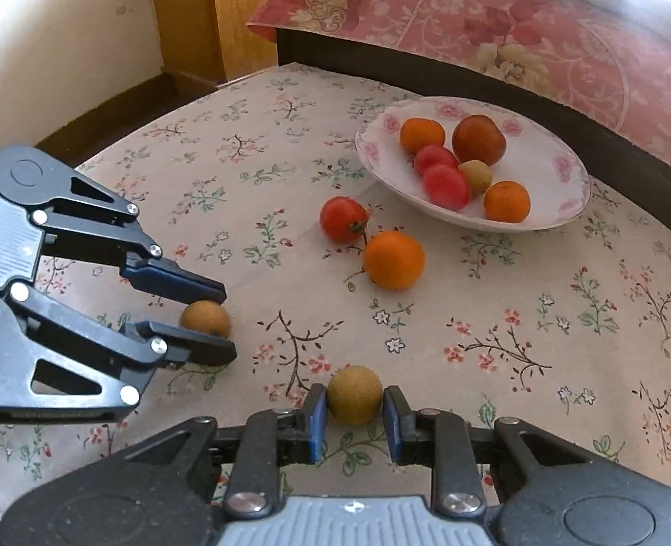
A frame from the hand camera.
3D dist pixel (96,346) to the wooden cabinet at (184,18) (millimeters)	1019
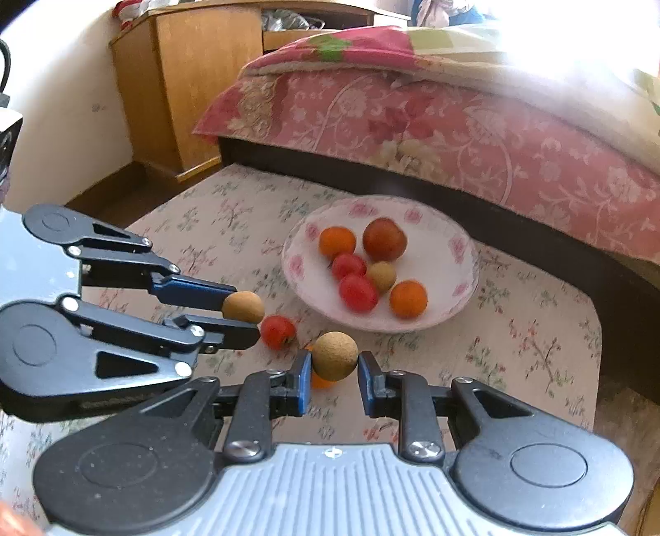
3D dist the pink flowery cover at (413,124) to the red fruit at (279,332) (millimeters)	263
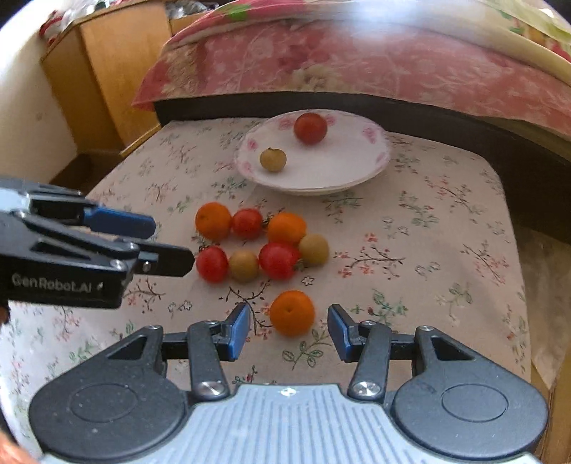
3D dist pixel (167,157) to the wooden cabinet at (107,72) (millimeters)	572
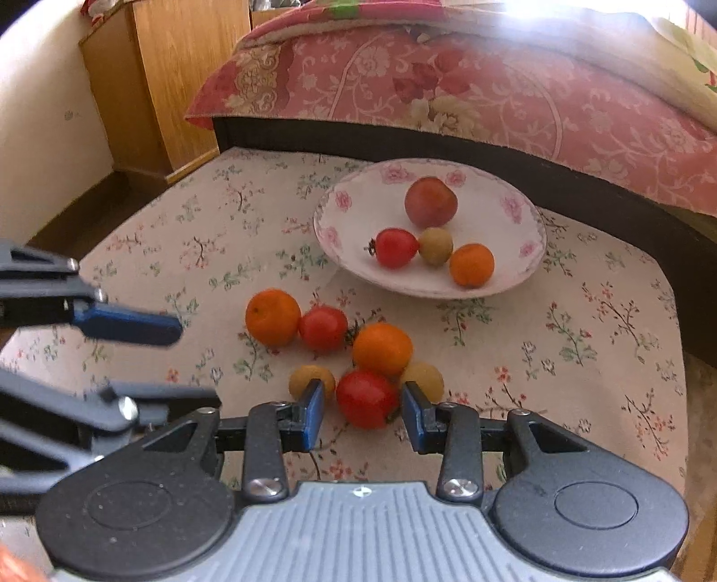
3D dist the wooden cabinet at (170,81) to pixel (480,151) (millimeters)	751
